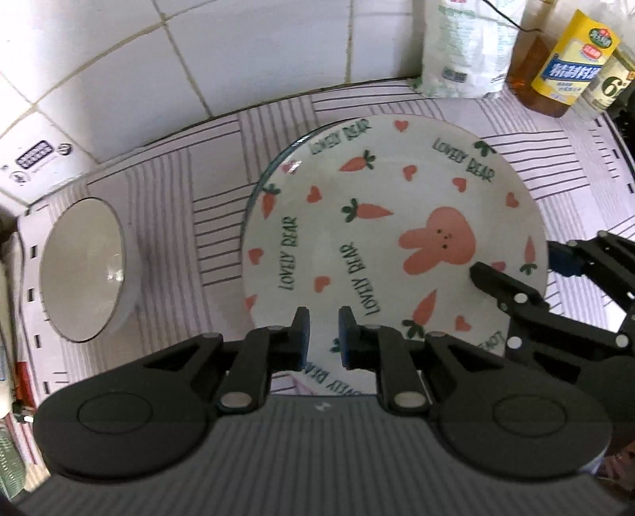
Please verify whether the lens is less than 5 inches from the spot at pixel (362, 166). Write 1 for yes and 0 for no. Answer: 0
is there a white bowl here
Write 1 for yes and 0 for no. Answer: 1
Need depth of the spot at pixel (259, 464) from the camera. Measure in inches. Answer: 1.6 inches
